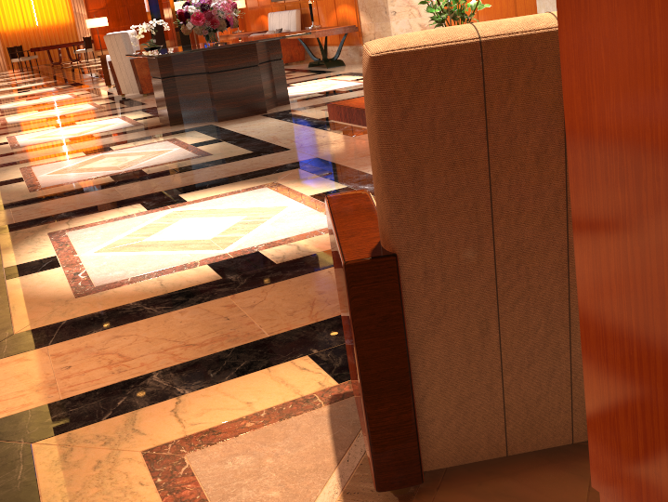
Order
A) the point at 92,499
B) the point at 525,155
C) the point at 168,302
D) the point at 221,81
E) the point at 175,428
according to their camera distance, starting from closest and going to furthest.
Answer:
the point at 525,155 < the point at 92,499 < the point at 175,428 < the point at 168,302 < the point at 221,81

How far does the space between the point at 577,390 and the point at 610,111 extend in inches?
38.2

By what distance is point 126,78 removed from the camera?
12.4 m

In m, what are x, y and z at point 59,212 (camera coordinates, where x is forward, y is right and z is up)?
(5.13, -1.68, 0.24)

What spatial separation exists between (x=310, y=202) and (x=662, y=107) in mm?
3685

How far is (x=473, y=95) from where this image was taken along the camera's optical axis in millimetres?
1427

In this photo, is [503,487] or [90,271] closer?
[503,487]

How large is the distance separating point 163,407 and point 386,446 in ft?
2.93

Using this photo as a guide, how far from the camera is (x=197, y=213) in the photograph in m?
4.59

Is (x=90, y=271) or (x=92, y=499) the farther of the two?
(x=90, y=271)

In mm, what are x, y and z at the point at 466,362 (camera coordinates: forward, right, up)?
(1655, 267, -223)

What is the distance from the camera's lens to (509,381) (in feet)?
5.53

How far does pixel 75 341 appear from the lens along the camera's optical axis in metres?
2.97

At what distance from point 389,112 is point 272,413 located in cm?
108

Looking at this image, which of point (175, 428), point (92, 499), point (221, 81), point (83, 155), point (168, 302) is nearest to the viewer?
point (92, 499)

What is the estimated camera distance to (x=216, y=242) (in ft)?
13.0

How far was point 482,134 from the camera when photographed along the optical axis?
4.79ft

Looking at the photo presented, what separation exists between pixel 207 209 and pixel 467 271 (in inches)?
127

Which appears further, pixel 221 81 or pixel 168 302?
pixel 221 81

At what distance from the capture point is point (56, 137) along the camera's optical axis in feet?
29.4

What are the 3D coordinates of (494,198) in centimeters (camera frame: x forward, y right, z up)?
(151, 30, 10)

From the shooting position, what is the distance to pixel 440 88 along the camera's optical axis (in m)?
1.42

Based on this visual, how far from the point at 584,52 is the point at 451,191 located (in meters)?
0.62
